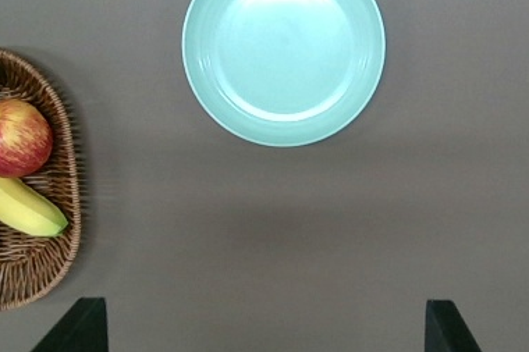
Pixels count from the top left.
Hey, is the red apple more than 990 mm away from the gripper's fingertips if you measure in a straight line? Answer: No
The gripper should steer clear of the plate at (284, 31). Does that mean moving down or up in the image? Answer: Down
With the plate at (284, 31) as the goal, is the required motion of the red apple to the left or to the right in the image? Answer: Right
